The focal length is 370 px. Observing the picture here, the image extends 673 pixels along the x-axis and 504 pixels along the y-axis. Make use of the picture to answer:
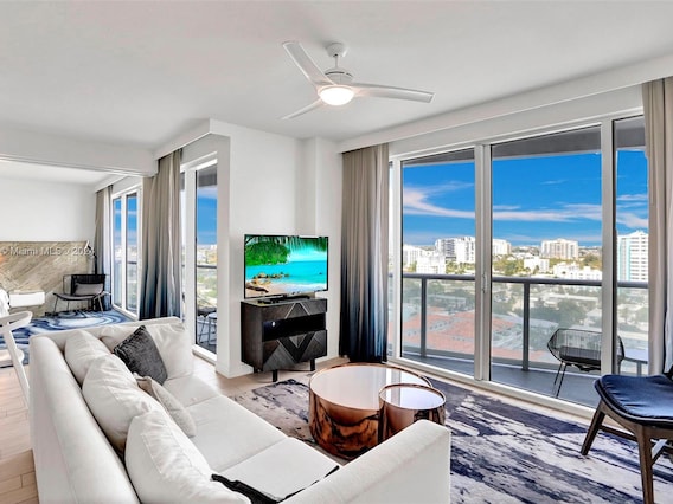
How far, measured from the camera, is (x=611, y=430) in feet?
7.62

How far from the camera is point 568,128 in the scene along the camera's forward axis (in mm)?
3077

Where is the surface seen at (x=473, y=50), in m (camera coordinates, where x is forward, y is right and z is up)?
(2.34, 0.84, 1.24)

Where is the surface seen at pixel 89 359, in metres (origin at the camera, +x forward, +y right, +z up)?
(1.75, -1.18, -0.51)

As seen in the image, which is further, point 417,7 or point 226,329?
point 226,329

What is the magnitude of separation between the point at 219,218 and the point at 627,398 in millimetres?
3472

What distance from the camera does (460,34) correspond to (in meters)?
2.17

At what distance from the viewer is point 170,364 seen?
2460 mm

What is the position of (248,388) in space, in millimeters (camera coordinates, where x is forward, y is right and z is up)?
(3383, -808, -1245)

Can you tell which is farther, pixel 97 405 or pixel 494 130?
pixel 494 130

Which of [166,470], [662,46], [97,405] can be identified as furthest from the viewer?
[662,46]

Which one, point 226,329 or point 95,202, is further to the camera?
point 95,202

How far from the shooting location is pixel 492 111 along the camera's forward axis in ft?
10.5

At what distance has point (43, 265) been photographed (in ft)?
22.1

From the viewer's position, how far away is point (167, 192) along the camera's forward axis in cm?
464

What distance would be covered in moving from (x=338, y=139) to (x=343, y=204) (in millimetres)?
744

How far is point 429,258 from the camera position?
3991mm

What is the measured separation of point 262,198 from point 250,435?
2645mm

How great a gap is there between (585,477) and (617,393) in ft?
1.65

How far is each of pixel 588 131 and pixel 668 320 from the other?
1507mm

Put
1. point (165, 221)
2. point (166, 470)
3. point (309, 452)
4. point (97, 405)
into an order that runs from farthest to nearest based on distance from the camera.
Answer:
point (165, 221) > point (309, 452) > point (97, 405) > point (166, 470)

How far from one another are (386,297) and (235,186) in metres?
1.96

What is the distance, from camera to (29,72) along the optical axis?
8.38 ft
